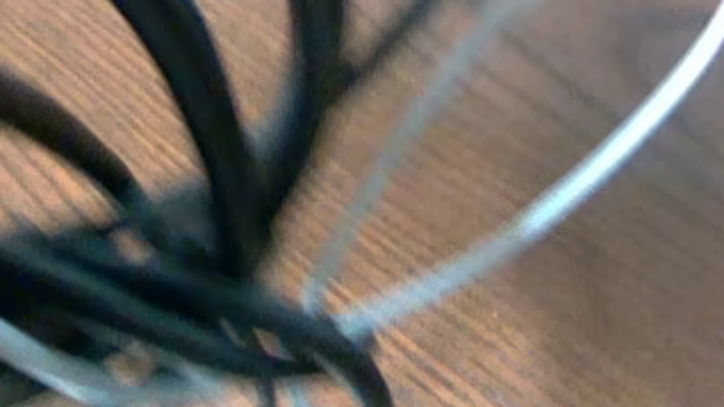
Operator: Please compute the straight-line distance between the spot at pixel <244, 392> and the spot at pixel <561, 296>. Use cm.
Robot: Approximately 12.4 centimetres.
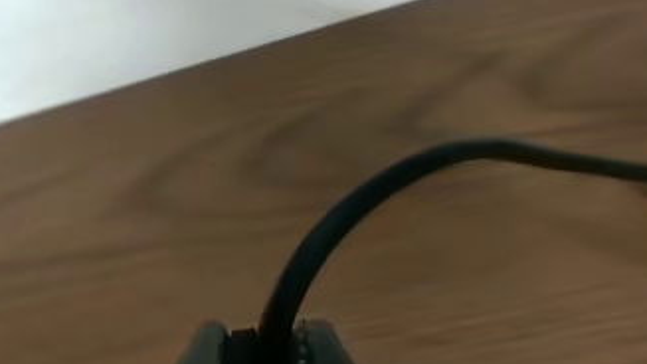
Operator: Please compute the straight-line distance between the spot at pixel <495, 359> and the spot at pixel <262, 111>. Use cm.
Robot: Approximately 23.1 centimetres.
